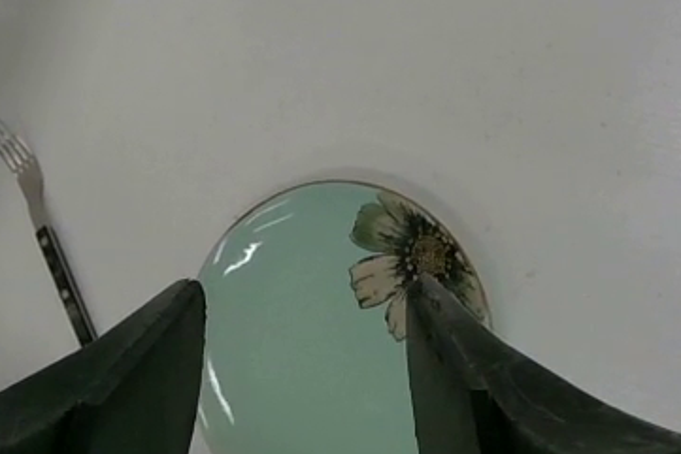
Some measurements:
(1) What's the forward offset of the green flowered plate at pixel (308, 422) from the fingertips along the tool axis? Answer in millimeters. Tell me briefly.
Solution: The green flowered plate at pixel (308, 422) is 101 mm ahead.
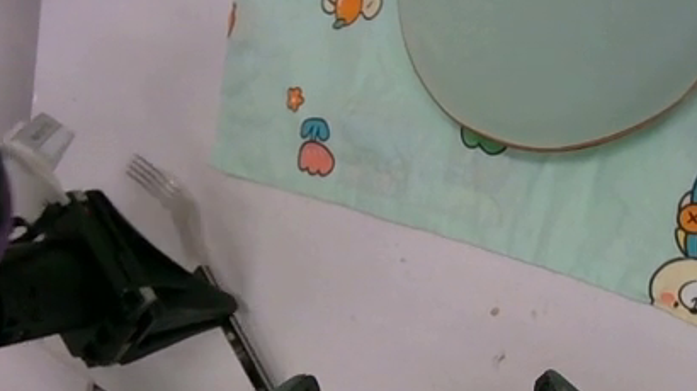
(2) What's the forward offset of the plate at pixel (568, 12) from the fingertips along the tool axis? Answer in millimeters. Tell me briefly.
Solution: The plate at pixel (568, 12) is 252 mm ahead.
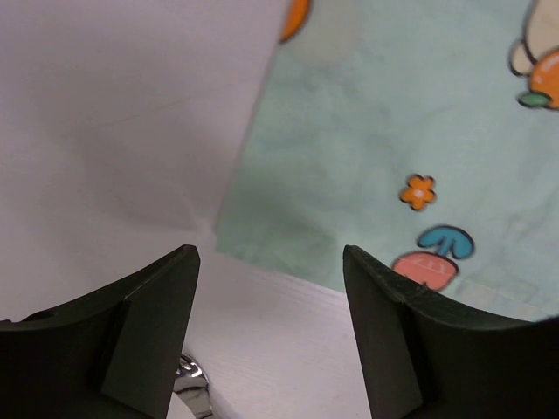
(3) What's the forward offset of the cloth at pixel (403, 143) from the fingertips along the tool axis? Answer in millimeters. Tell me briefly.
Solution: The cloth at pixel (403, 143) is 33 mm ahead.
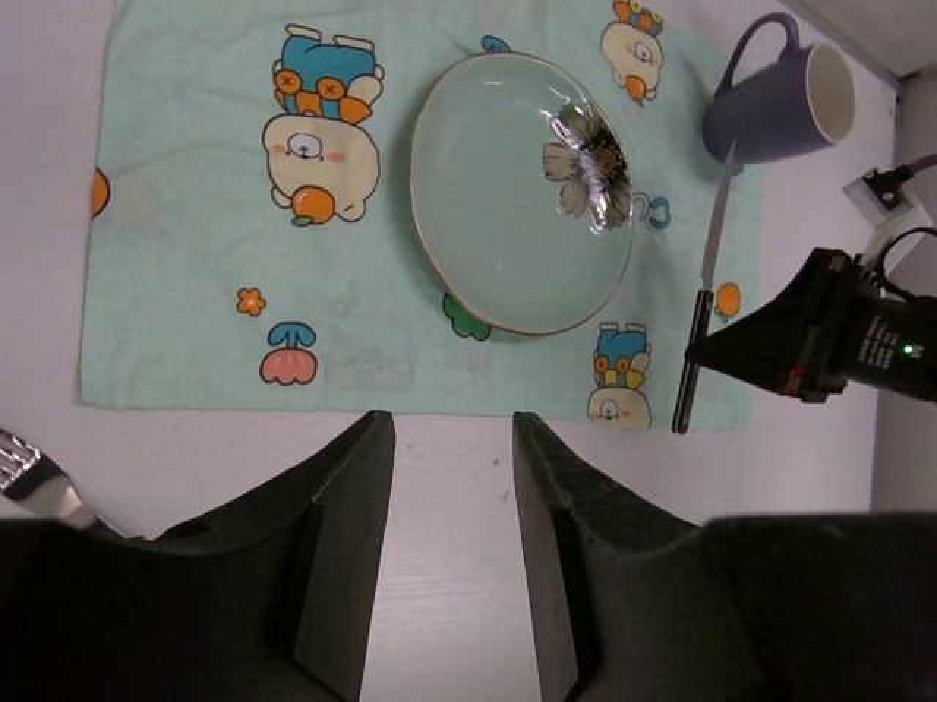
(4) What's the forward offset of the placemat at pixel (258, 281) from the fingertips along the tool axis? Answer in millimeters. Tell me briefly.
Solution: The placemat at pixel (258, 281) is 159 mm ahead.
